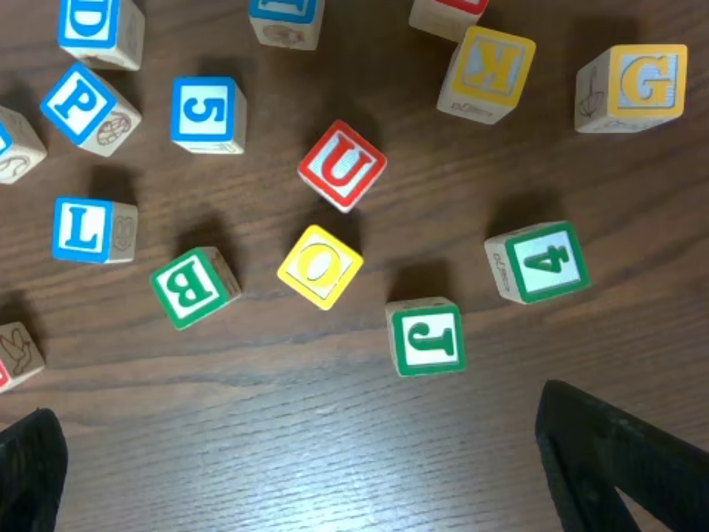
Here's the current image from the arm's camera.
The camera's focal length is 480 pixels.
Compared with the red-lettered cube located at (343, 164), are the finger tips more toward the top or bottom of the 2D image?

bottom

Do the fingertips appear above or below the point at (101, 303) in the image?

below

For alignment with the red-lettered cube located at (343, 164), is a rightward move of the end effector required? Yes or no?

yes

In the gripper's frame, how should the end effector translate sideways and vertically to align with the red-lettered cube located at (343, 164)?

0.026m right, 0.022m up

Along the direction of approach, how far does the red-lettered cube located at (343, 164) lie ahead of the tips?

0.145m

